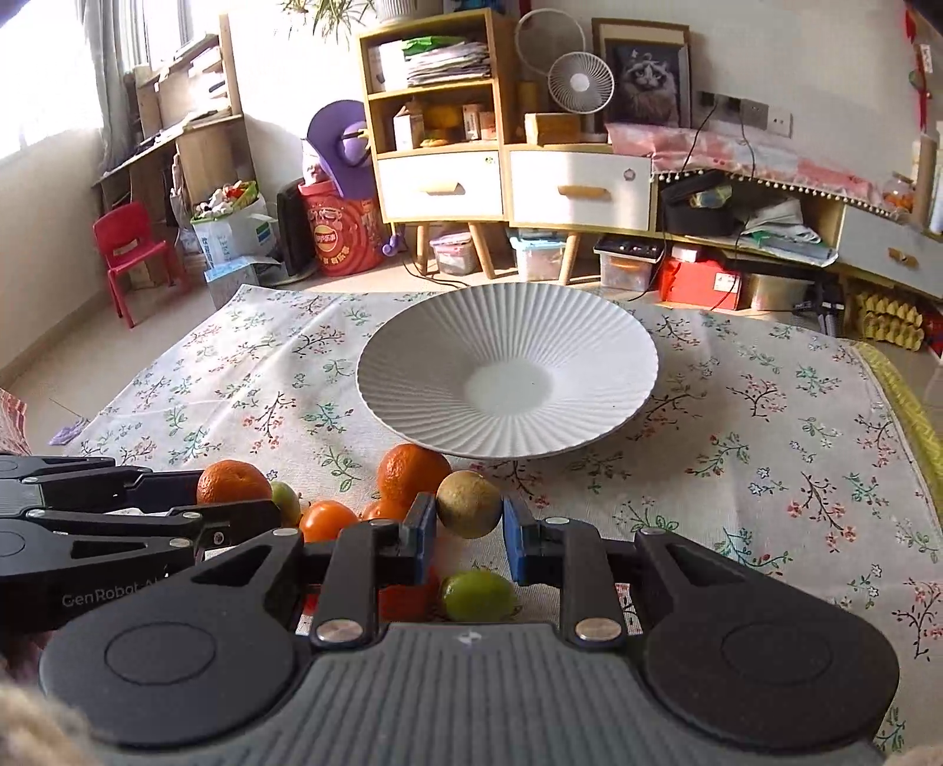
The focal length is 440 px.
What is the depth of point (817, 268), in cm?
84.4
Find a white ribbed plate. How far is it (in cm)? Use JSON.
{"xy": [507, 372], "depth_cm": 33.6}
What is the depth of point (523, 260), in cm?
120.1
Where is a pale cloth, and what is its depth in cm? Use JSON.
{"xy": [767, 424], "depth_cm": 25.9}
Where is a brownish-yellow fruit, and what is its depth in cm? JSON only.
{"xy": [468, 504], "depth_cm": 13.9}
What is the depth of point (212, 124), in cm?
126.3
